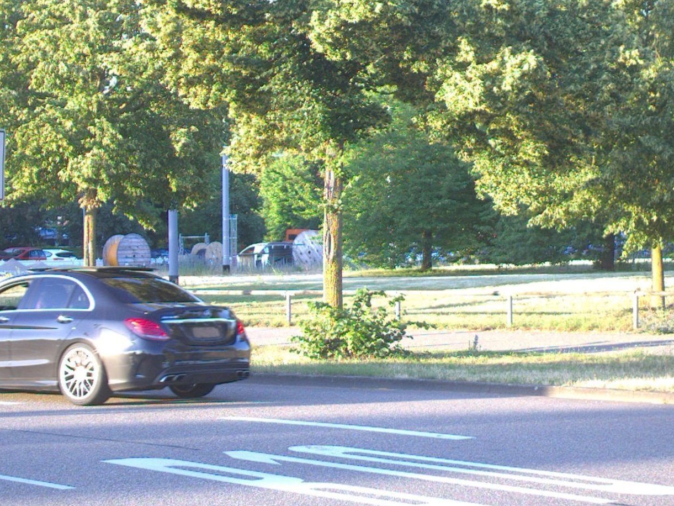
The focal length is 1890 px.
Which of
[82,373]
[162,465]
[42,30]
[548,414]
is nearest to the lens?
[162,465]

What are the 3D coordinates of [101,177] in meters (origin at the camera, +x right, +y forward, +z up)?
(-4.59, 36.99, 1.47)

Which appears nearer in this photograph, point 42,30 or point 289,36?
point 289,36

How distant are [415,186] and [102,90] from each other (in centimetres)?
3441

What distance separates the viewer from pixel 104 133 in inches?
1473

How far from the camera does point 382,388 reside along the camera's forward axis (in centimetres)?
2168

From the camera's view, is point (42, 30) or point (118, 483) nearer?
point (118, 483)

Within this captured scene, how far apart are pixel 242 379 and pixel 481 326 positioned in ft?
42.7

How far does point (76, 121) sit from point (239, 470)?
24.9 metres

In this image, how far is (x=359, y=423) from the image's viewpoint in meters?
16.8

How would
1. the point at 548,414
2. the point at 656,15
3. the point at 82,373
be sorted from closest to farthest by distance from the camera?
the point at 548,414 < the point at 82,373 < the point at 656,15

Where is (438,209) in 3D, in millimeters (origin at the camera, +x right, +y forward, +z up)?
(3784, 70285, 1594)

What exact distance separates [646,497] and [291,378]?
11.7 meters

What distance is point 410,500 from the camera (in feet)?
38.5

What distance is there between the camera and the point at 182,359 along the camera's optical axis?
18924mm

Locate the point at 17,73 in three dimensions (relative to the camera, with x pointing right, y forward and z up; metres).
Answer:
(-6.68, 39.76, 3.74)

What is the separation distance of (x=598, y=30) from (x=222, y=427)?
11.0 meters

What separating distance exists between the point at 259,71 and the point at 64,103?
10730 mm

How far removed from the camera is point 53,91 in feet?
131

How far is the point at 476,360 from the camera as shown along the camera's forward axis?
82.2 ft

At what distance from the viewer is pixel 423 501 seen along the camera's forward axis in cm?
1162

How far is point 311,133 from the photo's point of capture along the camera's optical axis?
28095mm
